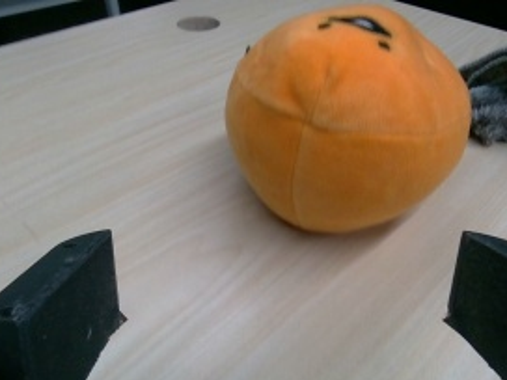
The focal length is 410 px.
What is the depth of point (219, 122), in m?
0.32
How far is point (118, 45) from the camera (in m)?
0.42
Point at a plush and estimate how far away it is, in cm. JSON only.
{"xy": [347, 116], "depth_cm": 16.3}
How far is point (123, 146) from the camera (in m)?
0.29
